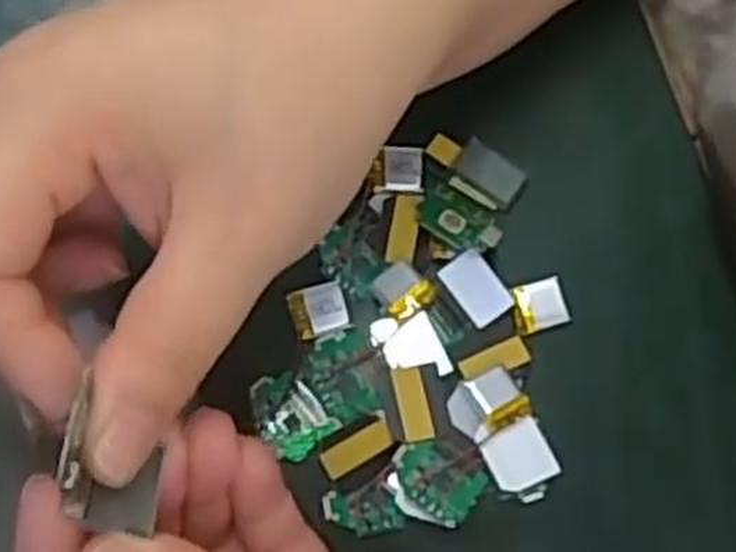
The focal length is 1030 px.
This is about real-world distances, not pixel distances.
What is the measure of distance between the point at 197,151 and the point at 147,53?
2.1 centimetres

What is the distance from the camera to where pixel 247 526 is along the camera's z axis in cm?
24.2

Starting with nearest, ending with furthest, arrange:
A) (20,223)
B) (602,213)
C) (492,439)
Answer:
(20,223) → (492,439) → (602,213)

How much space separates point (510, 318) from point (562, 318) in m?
0.02

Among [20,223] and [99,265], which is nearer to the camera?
[20,223]

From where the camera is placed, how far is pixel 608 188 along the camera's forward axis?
327 millimetres

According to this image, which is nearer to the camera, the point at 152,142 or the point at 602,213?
the point at 152,142

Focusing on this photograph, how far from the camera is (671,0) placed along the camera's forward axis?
0.34 meters

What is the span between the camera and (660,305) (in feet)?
1.05

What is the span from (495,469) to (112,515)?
0.417 ft

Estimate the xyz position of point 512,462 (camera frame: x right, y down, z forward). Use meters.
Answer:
(0.041, 0.053, 0.293)

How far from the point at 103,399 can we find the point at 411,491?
118 mm

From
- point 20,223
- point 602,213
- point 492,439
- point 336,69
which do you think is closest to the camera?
point 20,223

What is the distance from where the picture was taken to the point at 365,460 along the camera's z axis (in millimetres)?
295

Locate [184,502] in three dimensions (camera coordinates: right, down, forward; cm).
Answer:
(-4.0, 4.9, 22.5)

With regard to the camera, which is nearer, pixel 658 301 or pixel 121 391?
pixel 121 391

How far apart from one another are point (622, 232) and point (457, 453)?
0.292 feet

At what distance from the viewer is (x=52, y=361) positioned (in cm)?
19.1

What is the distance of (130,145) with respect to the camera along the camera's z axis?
0.635 ft

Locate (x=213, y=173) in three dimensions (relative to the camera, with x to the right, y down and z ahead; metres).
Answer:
(-0.030, -0.020, 0.199)

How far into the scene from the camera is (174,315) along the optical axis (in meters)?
0.20

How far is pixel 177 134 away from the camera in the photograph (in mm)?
196

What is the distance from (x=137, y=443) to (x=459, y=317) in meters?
0.13
